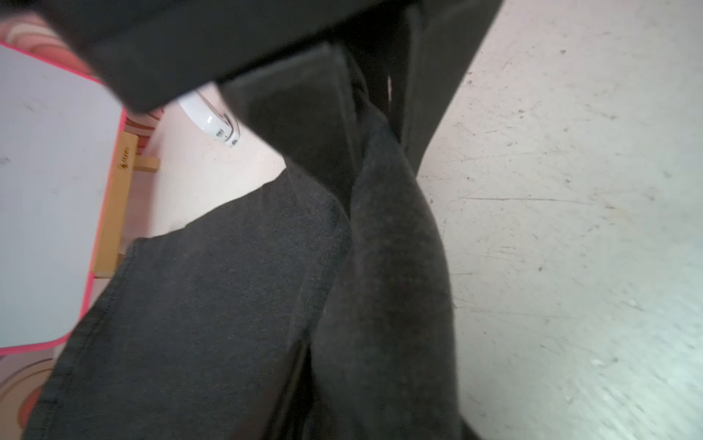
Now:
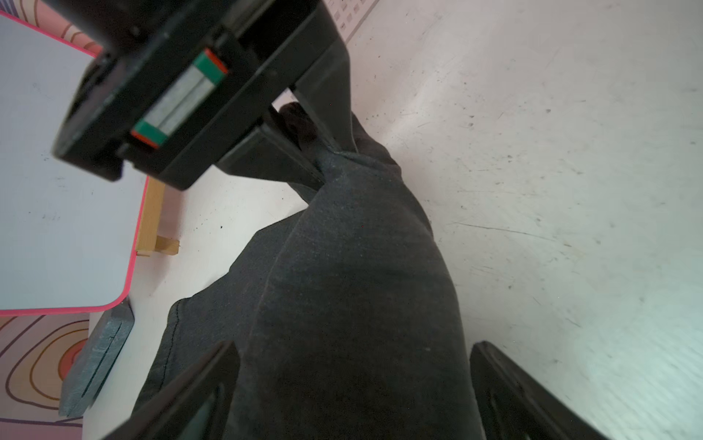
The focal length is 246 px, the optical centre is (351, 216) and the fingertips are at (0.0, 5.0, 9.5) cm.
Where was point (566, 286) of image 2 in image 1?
[616, 259]
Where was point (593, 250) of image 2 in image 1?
[646, 210]
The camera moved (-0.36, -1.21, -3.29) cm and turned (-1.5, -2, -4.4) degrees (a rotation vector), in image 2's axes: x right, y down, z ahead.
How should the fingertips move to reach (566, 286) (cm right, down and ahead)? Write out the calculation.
Same point in image 1: (616, 259)
Lens distortion: small
Without the rotation = (616, 259) rotated by (1.5, 2, 4.4) degrees = (630, 275)
Disparity in x = 630 - 566 = 64 px
Pixels from centre = 630 - 351 = 279 px
Depth = (focal length * move right - pixels from centre * move ahead) / disparity = (246 * (-0.36) - 279 * (-3.29)) / 64 = (-88.56 - (-917.91)) / 64 = 829.35 / 64 = 13.0 cm
Right of the camera ~ 11.4 cm
Down from the camera ~ 3.5 cm
From the fingertips = (right, down, depth) - fingertips = (11.4, 3.5, 13.0) - (0.0, 5.0, 9.5) = (11.4, -1.5, 3.5) cm
Between the fingers? no
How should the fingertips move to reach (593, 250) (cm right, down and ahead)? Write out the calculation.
Same point in image 1: (646, 210)
Lens distortion: small
Without the rotation = (646, 210) rotated by (1.5, 2, 4.4) degrees = (668, 227)
Disparity in x = 668 - 593 = 75 px
Pixels from centre = 668 - 351 = 317 px
Depth = (focal length * move right - pixels from centre * move ahead) / disparity = (246 * (-0.36) - 317 * (-3.29)) / 75 = (-88.56 - (-1042.93)) / 75 = 954.37 / 75 = 12.7 cm
Right of the camera = (x - centre x) * depth / focal length = (593 - 351) * 12.7 / 246 = 12.5 cm
Down from the camera = (y - centre y) * depth / focal length = (250 - 216) * 12.7 / 246 = 1.8 cm
From the fingertips = (right, down, depth) - fingertips = (12.5, 1.8, 12.7) - (0.0, 5.0, 9.5) = (12.5, -3.2, 3.2) cm
Between the fingers? no
